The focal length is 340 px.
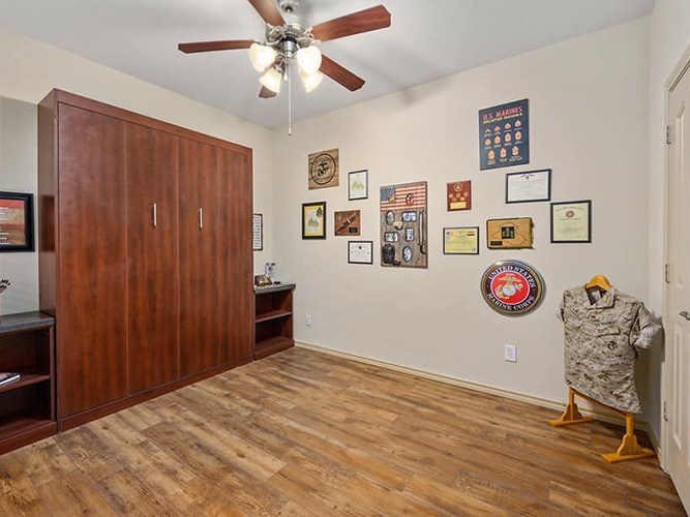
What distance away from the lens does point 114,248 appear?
96.7 inches

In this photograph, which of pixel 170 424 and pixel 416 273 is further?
pixel 416 273

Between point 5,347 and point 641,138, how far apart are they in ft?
14.5

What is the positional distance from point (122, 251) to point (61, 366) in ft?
2.81

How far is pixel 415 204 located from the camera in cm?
321

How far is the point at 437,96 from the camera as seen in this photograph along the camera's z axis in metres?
3.07

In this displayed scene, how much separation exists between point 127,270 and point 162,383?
38.9 inches

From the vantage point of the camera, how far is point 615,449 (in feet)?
6.84

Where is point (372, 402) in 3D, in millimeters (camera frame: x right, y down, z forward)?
(215, 1140, 2692)

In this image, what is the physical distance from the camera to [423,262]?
3171mm

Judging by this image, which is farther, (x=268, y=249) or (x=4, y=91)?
(x=268, y=249)

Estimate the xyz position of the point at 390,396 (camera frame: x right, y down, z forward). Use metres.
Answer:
(0.37, 1.13, 2.80)

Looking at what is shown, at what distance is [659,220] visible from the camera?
6.75 ft

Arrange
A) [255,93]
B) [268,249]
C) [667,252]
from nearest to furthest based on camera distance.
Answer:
[667,252], [255,93], [268,249]

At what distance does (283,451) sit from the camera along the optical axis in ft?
6.68

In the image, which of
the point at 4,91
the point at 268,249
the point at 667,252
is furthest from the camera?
the point at 268,249

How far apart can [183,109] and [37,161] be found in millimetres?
1403

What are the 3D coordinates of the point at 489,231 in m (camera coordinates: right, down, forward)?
(1.18, -0.22, 2.83)

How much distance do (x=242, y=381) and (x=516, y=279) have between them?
8.22 feet

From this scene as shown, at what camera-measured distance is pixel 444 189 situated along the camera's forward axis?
120 inches

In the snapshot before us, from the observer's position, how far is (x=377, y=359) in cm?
350

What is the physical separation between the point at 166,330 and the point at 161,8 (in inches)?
91.0

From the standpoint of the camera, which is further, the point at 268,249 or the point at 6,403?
the point at 268,249
